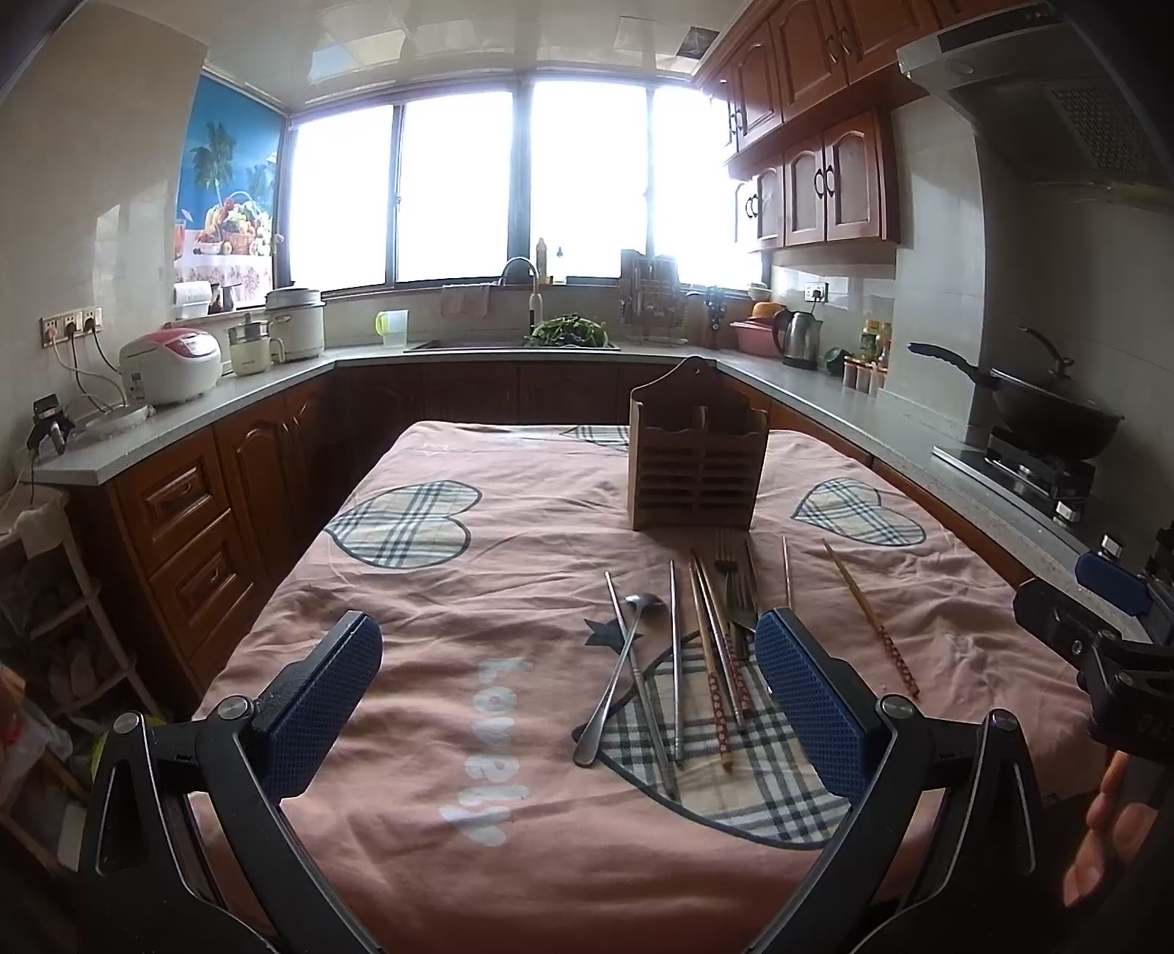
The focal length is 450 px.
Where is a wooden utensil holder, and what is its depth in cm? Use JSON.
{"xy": [698, 439], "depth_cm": 45.1}
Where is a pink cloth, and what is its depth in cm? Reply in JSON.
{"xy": [450, 816], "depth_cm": 18.2}
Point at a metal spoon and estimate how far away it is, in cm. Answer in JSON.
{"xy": [588, 743], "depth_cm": 23.9}
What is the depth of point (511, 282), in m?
1.924
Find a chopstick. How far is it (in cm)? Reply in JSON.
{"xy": [878, 627], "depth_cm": 30.8}
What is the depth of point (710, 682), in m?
0.280
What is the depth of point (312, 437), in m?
1.385
